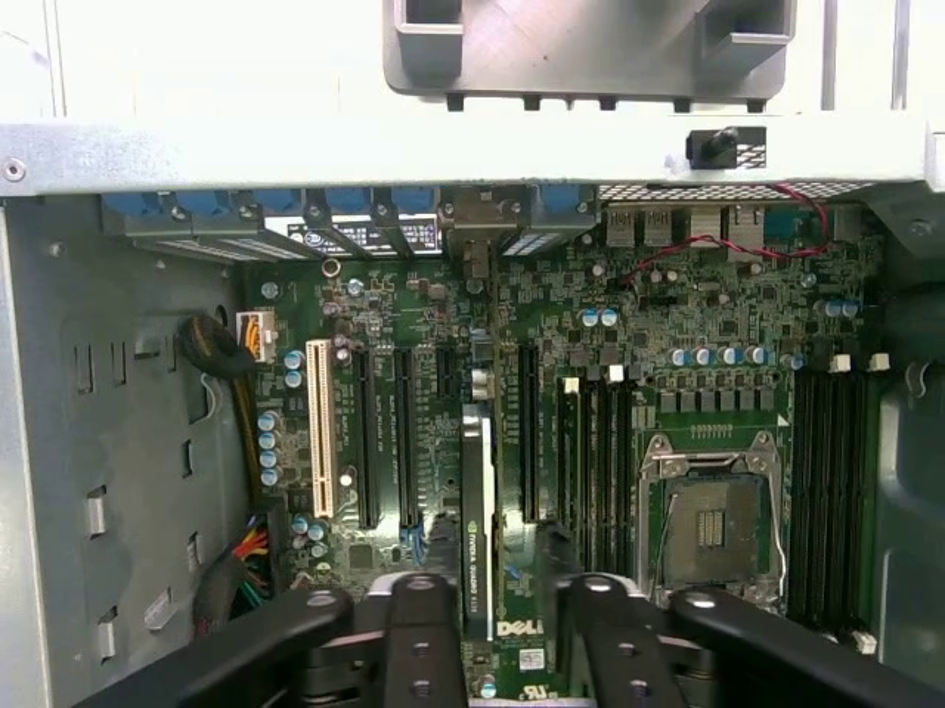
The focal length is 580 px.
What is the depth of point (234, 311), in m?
0.28
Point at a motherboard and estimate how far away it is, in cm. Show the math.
Position in the image: (617, 391)
Edges: (285, 501), (863, 402)
Apparent size = sqrt((863 - 285)^2 + (501 - 402)^2) = 586 px
True size ≈ 30.0 cm
Distance from the camera = focal length * true size / apparent size = 580 * 30.0 / 586 = 29.7 cm
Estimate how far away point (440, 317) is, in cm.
28.9
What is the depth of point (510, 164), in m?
0.14
